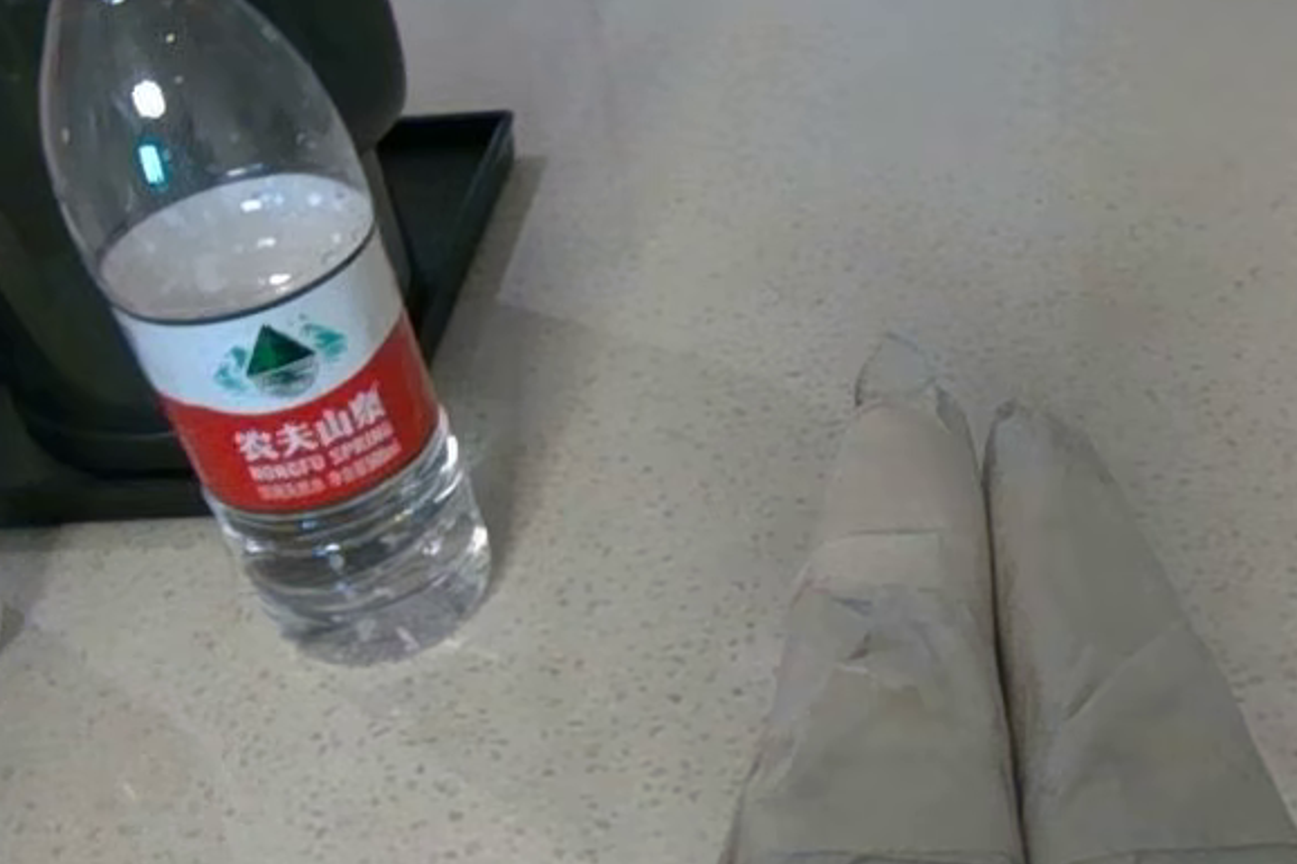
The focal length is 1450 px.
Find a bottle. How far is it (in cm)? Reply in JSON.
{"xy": [203, 155], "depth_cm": 29.4}
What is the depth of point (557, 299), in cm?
51.3
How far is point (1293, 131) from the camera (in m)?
0.56
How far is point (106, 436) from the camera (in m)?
0.45
